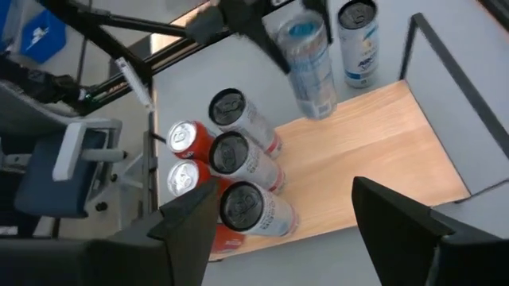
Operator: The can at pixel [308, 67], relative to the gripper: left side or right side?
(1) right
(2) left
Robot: (1) right
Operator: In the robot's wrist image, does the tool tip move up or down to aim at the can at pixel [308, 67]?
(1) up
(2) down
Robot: (1) up
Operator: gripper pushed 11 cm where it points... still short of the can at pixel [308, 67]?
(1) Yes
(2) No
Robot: (1) Yes
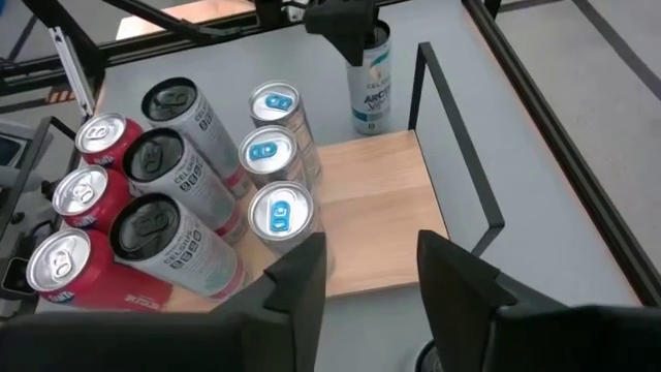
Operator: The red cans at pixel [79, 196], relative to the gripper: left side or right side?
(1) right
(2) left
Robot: (2) left
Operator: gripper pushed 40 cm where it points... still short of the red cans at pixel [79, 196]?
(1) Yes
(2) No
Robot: (2) No
